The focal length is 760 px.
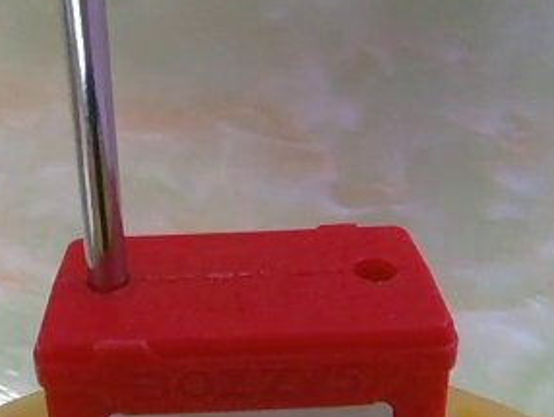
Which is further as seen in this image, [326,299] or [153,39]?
[153,39]

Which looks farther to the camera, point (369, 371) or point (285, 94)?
point (285, 94)

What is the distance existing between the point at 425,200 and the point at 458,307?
0.031 m

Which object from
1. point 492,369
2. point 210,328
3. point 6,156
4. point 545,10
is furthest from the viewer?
point 492,369

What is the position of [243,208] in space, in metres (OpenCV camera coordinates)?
(-0.008, 0.000, 0.183)

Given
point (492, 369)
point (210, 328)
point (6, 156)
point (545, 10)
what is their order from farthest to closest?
point (492, 369) > point (545, 10) > point (6, 156) > point (210, 328)

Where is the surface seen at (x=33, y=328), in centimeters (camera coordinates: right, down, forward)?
(-5.7, 2.8, 17.8)

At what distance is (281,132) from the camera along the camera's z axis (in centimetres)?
18.1

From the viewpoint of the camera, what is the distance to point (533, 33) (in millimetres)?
190

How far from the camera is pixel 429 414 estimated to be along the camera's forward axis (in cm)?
7.3

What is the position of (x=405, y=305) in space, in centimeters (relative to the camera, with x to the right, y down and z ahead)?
(1.2, 0.9, 7.3)

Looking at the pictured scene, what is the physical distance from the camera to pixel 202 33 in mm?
171

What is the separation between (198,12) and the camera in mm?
170

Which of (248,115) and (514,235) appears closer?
(248,115)

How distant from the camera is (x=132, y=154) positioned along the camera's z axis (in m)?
0.174

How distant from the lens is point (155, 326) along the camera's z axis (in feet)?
0.229

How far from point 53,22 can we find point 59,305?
107 millimetres

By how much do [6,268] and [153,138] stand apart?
4.5 cm

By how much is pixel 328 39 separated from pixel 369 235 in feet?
0.338

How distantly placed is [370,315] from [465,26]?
131 mm

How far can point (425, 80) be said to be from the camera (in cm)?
18.6

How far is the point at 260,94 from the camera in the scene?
177mm
